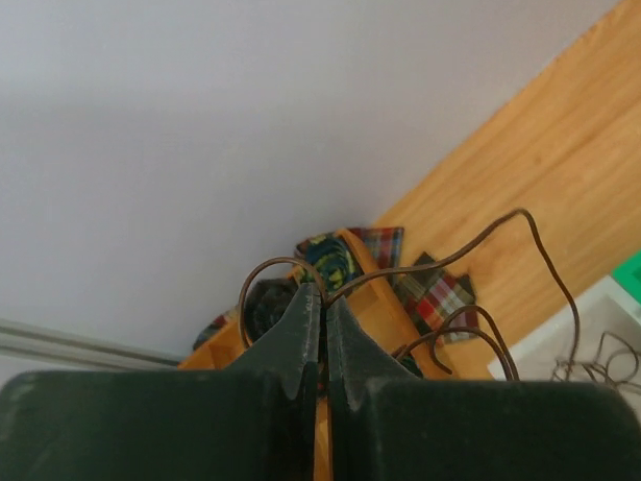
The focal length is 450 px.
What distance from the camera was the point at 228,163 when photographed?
0.501m

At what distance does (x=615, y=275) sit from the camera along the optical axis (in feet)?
1.092

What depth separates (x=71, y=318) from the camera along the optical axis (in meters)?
0.591

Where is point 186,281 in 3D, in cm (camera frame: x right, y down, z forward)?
(-18.1, 5.5, 60.8)

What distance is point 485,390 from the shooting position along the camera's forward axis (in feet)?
0.111

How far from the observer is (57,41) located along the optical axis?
14.70 inches

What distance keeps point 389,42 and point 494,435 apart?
48.1cm

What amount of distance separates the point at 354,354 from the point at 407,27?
0.440m

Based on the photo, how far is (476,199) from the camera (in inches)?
20.93

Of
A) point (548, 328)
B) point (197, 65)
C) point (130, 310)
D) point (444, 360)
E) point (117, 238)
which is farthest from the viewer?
point (130, 310)

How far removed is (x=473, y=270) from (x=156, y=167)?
0.364 m

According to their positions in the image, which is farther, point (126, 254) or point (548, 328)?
point (126, 254)

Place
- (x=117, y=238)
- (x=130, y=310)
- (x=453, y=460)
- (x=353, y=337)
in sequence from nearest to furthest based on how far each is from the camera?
1. (x=453, y=460)
2. (x=353, y=337)
3. (x=117, y=238)
4. (x=130, y=310)

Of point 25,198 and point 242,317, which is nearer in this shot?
point 25,198

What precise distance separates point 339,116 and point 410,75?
0.089m

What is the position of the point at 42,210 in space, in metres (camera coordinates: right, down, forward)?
(-0.292, -0.032, 0.473)

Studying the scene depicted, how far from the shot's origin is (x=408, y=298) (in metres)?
0.535

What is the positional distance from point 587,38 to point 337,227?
373 millimetres

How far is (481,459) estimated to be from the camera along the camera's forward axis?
0.031 metres

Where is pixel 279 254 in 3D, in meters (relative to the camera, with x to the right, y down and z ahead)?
(-0.056, 0.019, 0.624)

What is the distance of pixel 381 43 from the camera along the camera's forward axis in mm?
457

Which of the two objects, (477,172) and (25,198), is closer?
(25,198)

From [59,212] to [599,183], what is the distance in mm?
559
